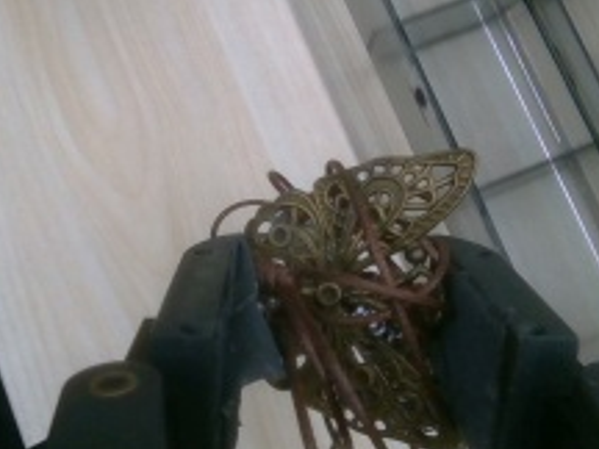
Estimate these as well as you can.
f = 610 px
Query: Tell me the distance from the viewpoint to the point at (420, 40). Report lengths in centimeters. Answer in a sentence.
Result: Relative to the camera, the point at (420, 40) sits at a depth of 21 centimeters.
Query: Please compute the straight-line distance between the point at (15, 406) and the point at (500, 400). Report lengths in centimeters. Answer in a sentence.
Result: The straight-line distance between the point at (15, 406) and the point at (500, 400) is 17 centimeters.
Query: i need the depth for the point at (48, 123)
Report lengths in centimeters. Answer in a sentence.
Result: The distance between the lens and the point at (48, 123) is 21 centimeters.
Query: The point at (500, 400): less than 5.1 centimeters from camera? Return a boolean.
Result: False
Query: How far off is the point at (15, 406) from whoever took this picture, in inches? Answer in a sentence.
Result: In this image, the depth of the point at (15, 406) is roughly 8 inches.
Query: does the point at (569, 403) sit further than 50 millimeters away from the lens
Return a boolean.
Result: True
